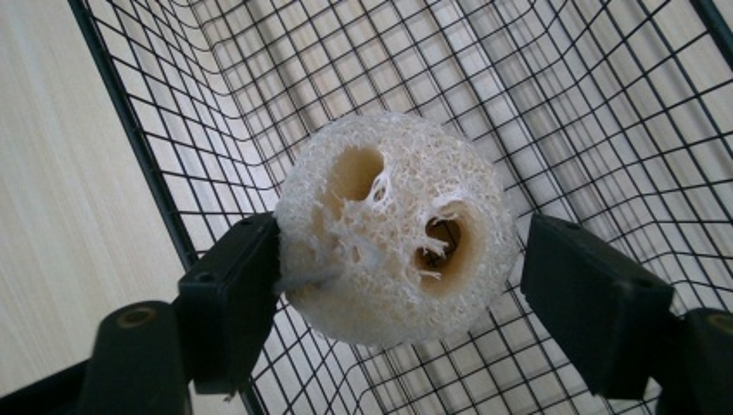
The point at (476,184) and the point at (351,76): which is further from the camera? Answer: point at (351,76)
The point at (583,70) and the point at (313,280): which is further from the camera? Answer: point at (583,70)
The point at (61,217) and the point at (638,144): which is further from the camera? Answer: point at (61,217)
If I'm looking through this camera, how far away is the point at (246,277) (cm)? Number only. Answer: 7.4
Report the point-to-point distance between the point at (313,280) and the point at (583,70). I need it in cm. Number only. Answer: 15.2
